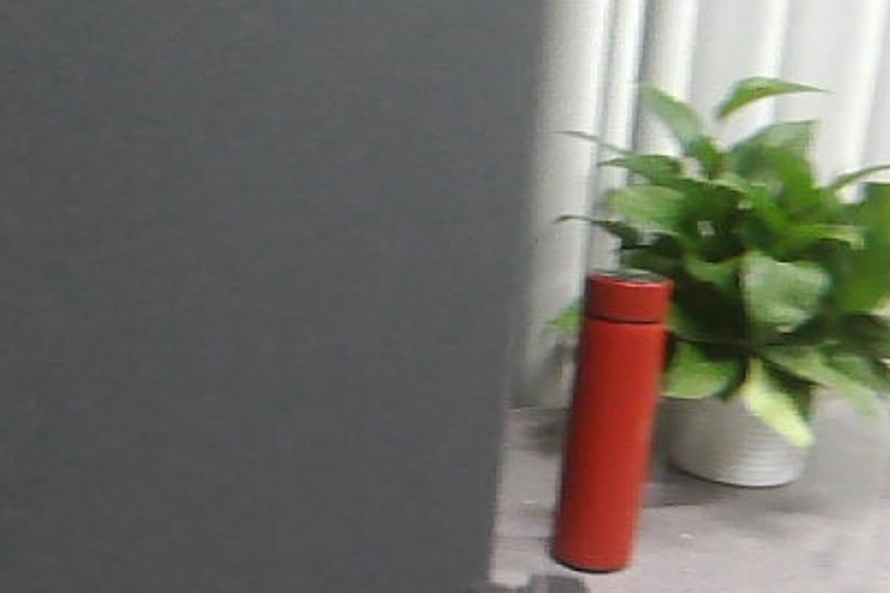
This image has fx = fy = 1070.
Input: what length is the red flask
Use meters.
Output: about 0.227 m
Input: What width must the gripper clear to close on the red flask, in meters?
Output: about 0.061 m
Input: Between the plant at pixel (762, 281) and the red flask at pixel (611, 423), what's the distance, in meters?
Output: about 0.193 m
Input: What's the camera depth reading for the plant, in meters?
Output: about 0.868 m
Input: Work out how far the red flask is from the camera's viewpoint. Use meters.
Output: about 0.775 m
